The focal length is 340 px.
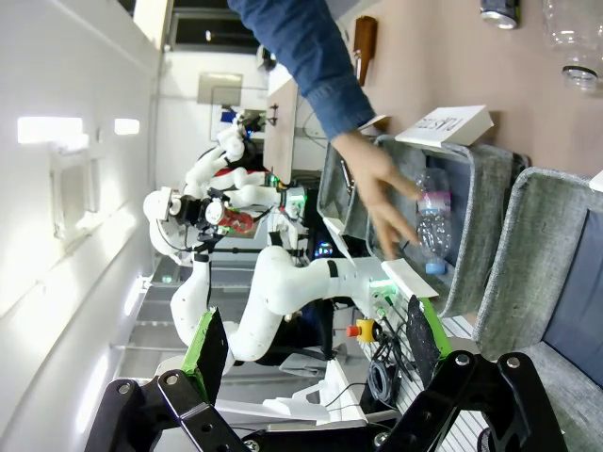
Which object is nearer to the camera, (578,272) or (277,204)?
(578,272)

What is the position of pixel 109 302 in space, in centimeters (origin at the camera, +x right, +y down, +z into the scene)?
(-221.1, 80.7, 350.5)

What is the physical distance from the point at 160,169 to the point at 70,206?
2.883m

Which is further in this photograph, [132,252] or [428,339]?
[132,252]

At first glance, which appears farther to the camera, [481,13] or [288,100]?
[288,100]

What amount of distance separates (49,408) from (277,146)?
8.804 ft

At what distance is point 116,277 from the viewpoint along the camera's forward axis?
12.427 feet

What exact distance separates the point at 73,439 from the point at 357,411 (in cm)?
275.2

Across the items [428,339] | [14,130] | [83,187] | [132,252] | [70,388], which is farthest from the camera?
[132,252]

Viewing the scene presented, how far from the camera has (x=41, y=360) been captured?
1929mm

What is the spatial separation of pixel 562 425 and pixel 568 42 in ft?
1.368

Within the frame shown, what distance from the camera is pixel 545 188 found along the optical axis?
28.2 cm

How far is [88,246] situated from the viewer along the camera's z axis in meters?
2.977

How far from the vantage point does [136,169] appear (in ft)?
14.633

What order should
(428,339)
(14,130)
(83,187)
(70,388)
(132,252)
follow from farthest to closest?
(132,252) → (83,187) → (70,388) → (14,130) → (428,339)

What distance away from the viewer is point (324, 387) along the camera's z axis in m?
1.213

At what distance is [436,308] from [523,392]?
0.395 metres

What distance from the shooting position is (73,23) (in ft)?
6.961

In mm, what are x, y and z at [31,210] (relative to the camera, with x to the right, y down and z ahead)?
(-1967, -164, 1962)

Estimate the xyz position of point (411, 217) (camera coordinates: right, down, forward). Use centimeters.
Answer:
(21.0, -2.8, 63.6)

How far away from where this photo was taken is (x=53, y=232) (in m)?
2.296

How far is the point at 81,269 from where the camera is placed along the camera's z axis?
2798 millimetres

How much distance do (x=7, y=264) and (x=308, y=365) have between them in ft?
7.745
